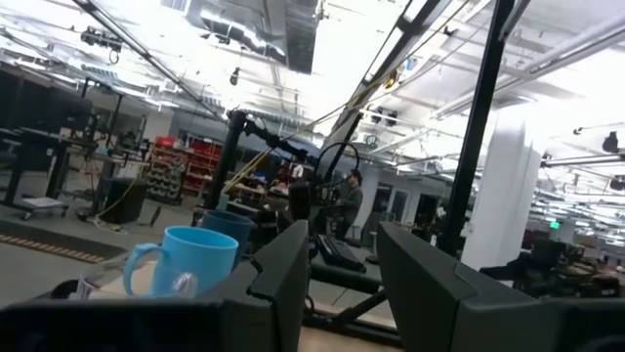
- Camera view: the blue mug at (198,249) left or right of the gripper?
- left
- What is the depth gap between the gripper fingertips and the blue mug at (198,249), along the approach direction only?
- 7.8 inches
